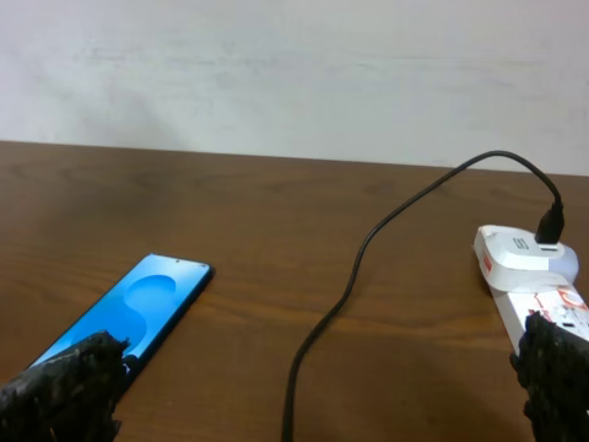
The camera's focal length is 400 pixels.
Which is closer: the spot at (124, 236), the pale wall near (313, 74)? spot at (124, 236)
